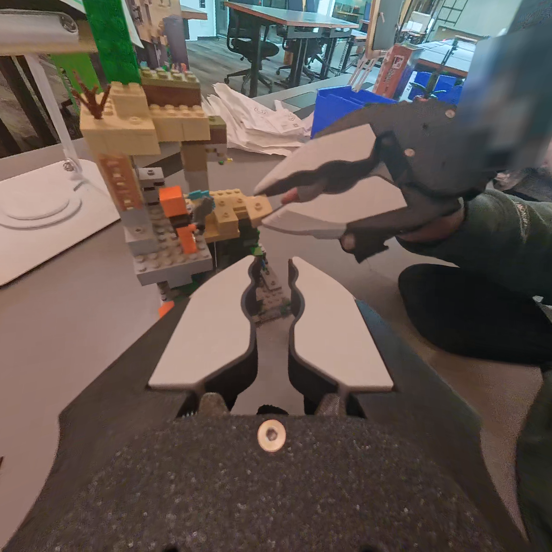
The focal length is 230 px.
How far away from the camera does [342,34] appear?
3390 mm

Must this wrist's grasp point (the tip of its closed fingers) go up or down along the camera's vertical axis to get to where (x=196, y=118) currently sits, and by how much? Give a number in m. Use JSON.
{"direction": "up", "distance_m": 0.086}

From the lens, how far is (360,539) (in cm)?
3.7

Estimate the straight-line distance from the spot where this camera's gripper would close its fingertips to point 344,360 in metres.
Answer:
0.084

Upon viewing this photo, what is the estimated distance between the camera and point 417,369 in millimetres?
68

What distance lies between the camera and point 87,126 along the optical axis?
0.111 m

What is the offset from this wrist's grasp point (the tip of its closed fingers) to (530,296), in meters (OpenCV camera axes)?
(0.339, 0.036, 0.164)

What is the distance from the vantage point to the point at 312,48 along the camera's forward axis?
3.412 metres

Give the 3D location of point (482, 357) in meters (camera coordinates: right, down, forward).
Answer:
(0.228, 0.090, 0.256)

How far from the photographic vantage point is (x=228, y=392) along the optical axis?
70 mm

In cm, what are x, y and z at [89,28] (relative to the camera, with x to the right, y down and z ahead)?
(-19.2, -25.6, 23.9)

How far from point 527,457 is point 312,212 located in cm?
26.8

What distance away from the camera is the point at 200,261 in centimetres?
16.1

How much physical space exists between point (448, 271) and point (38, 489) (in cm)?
44.6

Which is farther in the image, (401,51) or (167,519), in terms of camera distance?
(401,51)

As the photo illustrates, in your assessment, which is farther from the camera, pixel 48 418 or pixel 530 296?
pixel 530 296

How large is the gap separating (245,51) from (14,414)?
379.7 centimetres

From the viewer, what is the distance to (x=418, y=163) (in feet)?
0.489

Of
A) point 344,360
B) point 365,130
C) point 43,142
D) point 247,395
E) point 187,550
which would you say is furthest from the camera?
point 43,142

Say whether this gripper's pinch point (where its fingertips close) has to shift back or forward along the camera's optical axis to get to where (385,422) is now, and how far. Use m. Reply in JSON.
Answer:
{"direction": "back", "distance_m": 0.088}

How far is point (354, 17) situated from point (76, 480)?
6.592 m

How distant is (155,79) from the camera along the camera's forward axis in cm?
13.0

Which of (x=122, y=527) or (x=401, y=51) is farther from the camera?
(x=401, y=51)

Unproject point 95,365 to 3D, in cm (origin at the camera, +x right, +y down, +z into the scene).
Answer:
(-15.3, 7.6, 19.6)

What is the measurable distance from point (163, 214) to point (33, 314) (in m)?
0.161

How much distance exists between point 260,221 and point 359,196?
0.222ft

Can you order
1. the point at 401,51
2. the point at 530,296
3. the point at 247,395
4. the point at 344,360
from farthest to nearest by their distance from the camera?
the point at 401,51
the point at 530,296
the point at 247,395
the point at 344,360
